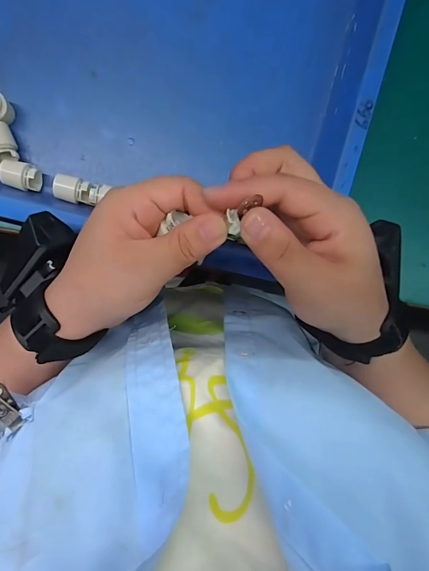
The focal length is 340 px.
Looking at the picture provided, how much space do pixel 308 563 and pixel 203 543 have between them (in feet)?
0.161

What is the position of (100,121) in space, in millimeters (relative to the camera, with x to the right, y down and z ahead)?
(-95, -134, 292)

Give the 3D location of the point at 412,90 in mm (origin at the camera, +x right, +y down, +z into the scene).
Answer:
(190, -186, 356)

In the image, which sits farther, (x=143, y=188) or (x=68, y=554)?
(x=143, y=188)

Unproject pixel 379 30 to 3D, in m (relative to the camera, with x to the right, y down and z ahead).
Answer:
(0.126, -0.195, 0.288)

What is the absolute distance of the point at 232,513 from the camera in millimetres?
167

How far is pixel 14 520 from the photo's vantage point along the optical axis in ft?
0.471

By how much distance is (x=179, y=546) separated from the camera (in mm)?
154

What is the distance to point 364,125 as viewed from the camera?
292 millimetres

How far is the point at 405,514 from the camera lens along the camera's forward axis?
160mm

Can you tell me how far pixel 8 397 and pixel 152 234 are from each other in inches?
4.90

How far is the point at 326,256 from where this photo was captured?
0.189m

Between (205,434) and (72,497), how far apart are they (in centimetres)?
7.2

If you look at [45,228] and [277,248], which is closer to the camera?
[277,248]

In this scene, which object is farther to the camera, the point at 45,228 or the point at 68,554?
the point at 45,228

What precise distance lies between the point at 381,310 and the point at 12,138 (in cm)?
30.1

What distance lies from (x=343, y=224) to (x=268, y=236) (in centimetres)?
4.1

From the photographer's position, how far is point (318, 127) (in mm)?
319

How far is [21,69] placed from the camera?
0.934ft

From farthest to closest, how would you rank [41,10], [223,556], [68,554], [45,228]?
[41,10], [45,228], [223,556], [68,554]

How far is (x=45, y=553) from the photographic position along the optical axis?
0.436 ft

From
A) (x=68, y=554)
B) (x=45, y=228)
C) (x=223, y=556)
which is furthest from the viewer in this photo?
(x=45, y=228)

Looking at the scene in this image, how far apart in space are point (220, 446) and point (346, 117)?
0.891 ft
